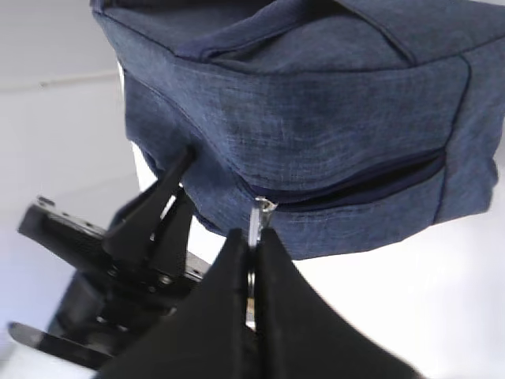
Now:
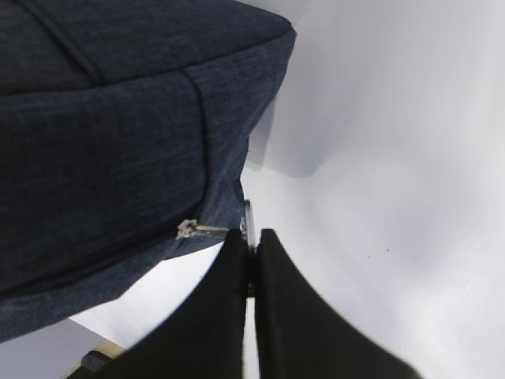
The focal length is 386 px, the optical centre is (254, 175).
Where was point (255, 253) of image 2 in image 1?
on the gripper
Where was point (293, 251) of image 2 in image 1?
[488, 232]
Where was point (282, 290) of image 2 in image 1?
on the gripper
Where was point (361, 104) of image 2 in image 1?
out of view
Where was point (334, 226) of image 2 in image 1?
out of view
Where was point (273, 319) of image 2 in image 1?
on the gripper
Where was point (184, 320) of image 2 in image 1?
on the gripper
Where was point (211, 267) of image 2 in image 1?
on the gripper
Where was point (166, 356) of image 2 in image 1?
on the gripper
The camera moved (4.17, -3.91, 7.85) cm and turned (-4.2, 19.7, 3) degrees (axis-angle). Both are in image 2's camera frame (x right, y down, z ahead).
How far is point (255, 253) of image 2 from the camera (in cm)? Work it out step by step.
Match in image 1: it moves with the camera, so can't triangulate
Depth by eye ~ 10.6 cm
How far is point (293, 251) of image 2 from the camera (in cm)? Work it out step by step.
Match in image 1: (488, 232)
Lens distortion: small
Corrected for the turn = (488, 232) rotated by (4.2, -19.7, -3) degrees = (333, 190)
Parallax in y = 190 - 251 = -61 px
Pixels from centre = 190 - 175 = 15 px
Depth = (focal length * move down - pixels from centre * move ahead) / parallax = (386 * (-3.91) - 15 * 7.85) / (-61) = (-1509.26 - 117.75) / (-61) = -1627.01 / (-61) = 26.7 cm
